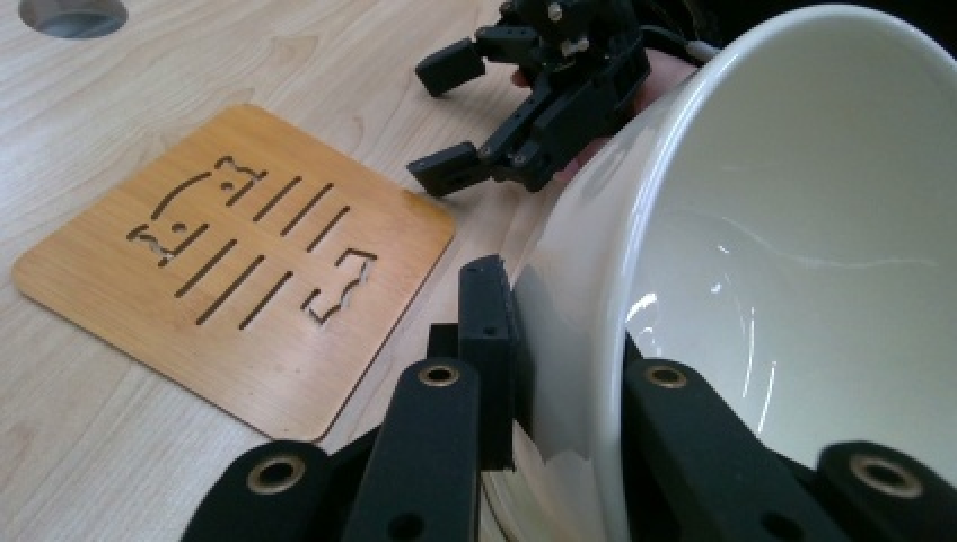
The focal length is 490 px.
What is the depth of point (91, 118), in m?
0.241
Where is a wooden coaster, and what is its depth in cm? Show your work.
Position in the image: (244, 265)
Edges: (121, 186), (384, 340)
Apparent size = √((384 − 121)² + (340 − 186)²) = 305 px
Physical size ≈ 14.0 cm
Distance from the camera = focal length × physical size / apparent size = 490 × 14.0 / 305 = 22.5 cm
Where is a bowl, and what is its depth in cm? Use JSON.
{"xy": [745, 242], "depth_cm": 17.4}
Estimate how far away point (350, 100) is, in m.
0.299
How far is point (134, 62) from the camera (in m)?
0.268
